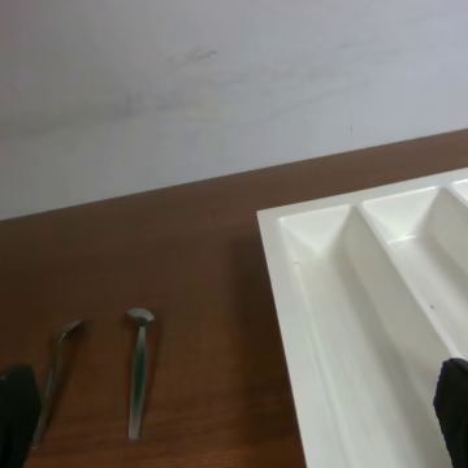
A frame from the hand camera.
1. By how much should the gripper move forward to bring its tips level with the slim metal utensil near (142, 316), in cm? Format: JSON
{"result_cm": 24.5}
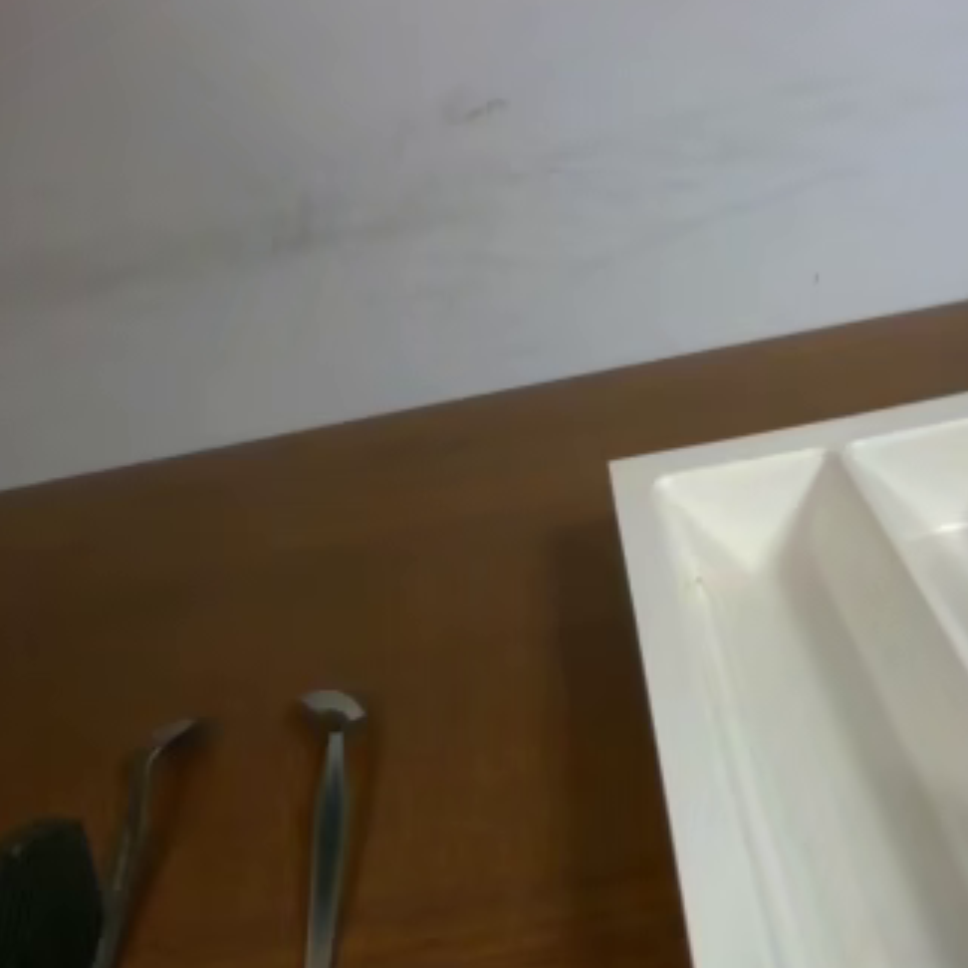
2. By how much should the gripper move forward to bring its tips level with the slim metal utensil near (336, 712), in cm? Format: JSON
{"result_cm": 24.4}
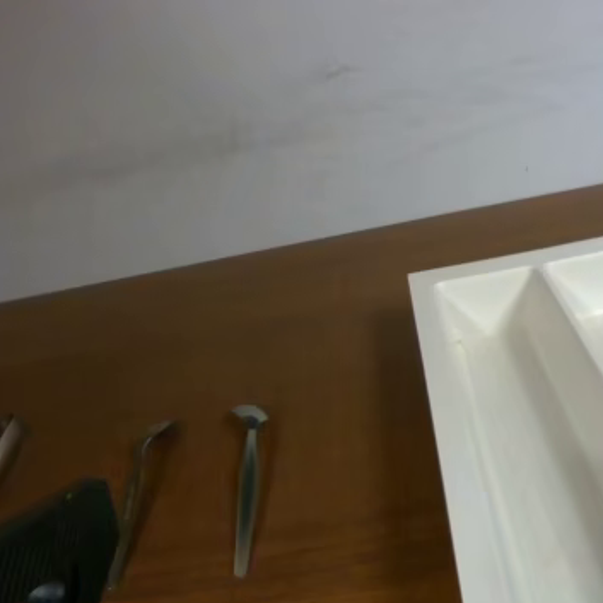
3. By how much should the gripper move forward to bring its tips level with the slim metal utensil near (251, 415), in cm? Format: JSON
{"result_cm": 24.6}
